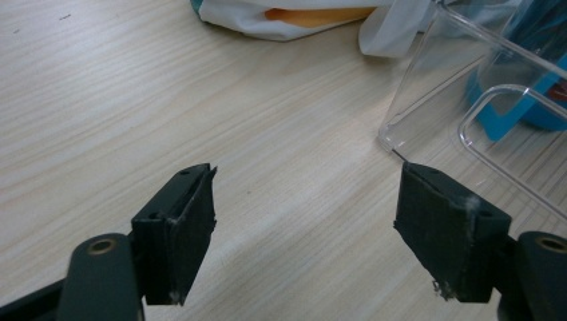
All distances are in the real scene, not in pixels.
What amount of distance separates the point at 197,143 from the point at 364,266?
0.107m

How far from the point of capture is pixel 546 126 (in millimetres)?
173

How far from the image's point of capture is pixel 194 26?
22.1 cm

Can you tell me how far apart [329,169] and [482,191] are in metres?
0.081

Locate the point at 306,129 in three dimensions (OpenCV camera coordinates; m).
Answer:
(0.015, -0.018, 0.171)

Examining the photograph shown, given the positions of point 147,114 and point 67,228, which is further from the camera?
point 147,114

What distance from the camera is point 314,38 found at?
21.9cm

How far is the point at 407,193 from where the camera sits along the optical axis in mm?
88

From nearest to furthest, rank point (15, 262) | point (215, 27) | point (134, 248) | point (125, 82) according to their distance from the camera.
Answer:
point (134, 248), point (15, 262), point (125, 82), point (215, 27)

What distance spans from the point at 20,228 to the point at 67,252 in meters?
0.027

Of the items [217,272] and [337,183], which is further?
[337,183]

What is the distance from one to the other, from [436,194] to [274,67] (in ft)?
0.496

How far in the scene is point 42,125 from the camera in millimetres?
163

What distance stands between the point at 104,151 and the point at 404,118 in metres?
0.172

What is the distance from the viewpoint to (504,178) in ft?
0.513

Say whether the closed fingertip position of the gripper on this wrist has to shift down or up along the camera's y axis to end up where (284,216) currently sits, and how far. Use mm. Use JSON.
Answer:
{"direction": "down", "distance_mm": 21}

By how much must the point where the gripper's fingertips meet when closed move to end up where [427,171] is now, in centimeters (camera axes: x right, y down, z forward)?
(3.2, -0.3, -2.7)

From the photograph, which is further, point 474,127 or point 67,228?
point 474,127

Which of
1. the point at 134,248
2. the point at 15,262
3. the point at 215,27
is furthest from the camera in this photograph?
the point at 215,27

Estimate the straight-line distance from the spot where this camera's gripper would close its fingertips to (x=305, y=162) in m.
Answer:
0.046

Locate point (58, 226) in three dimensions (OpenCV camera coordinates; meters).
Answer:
(-0.103, 0.031, 0.132)

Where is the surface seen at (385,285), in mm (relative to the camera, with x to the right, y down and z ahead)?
(45, 55, 125)

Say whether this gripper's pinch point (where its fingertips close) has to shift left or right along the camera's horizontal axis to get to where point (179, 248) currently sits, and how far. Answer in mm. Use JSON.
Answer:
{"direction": "left", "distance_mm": 35}

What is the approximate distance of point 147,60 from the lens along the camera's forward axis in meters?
0.198

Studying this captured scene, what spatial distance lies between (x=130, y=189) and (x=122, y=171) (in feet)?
0.040

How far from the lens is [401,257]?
132 mm

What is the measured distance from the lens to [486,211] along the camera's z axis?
64 mm
